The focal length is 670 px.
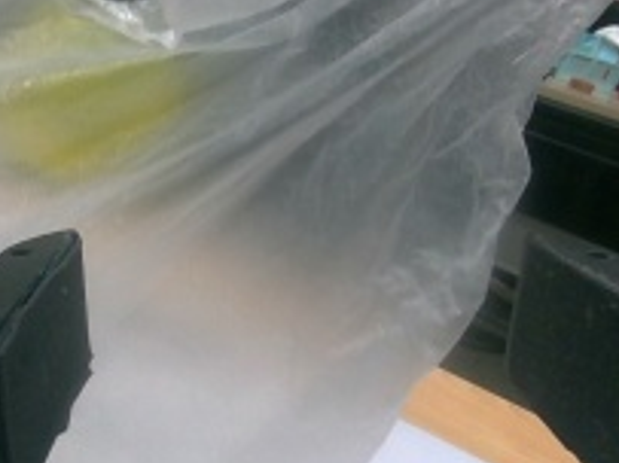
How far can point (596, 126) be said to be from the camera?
98.4 cm

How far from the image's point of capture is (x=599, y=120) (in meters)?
0.979

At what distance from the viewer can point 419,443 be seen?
37.2cm

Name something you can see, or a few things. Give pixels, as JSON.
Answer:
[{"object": "bag", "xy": [59, 166]}]

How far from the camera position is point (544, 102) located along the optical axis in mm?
1013

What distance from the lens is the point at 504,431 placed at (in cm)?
43.3

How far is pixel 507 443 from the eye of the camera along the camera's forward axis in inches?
16.68
